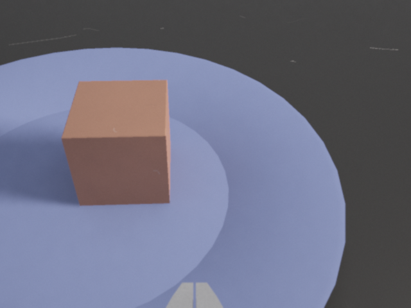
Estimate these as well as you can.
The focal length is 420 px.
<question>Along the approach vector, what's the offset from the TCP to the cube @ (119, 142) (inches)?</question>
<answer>Close to 2.4in.</answer>
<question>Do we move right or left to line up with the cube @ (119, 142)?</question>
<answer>Left!</answer>
